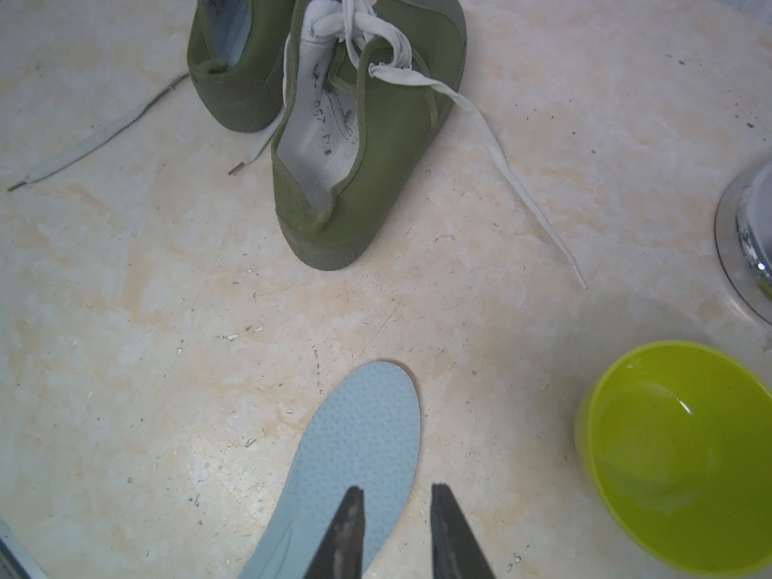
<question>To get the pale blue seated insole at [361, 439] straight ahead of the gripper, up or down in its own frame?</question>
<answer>In the gripper's frame, pointing straight at the pale blue seated insole at [361, 439] requires the gripper to move down.</answer>
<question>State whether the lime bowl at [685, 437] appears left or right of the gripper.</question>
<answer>Right, no doubt.</answer>
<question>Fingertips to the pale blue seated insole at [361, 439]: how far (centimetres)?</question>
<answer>The pale blue seated insole at [361, 439] is 13.9 cm away.</answer>
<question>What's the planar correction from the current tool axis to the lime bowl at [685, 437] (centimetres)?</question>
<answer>The sideways and vertical offset from the gripper's axis to the lime bowl at [685, 437] is 18.8 cm to the right and 8.1 cm down.</answer>
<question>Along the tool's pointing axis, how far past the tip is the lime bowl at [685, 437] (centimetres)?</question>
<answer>The lime bowl at [685, 437] is 9.4 cm ahead.</answer>
